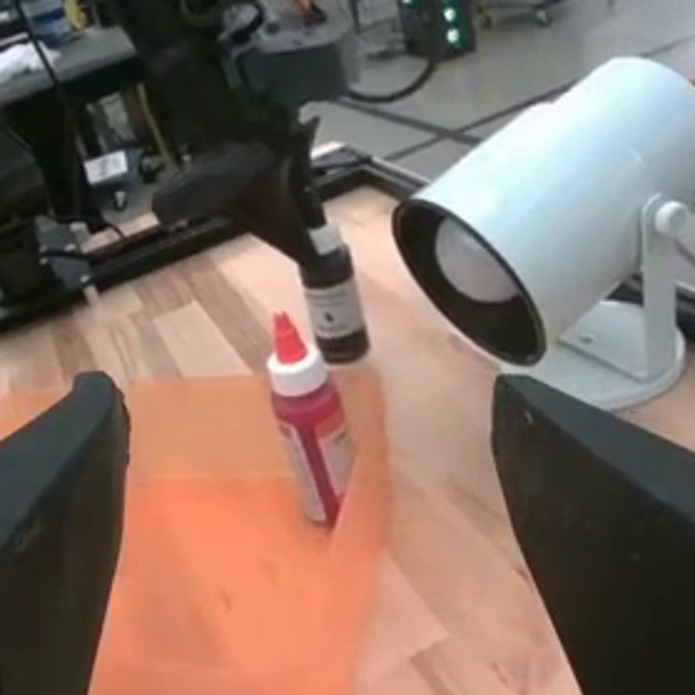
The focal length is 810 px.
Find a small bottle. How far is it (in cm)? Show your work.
Pixel: (307, 402)
Edge pixels: (281, 426), (343, 408)
Span in pixels = sqrt((343 - 281)^2 + (426 - 408)^2) = 65 px
Actual span: about 3.2 cm
Distance = focal length * actual span / span in pixels = 810 * 3.2 / 65 = 39.9 cm
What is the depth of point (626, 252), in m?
0.399
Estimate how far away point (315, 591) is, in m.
0.387
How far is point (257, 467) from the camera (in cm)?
47.7
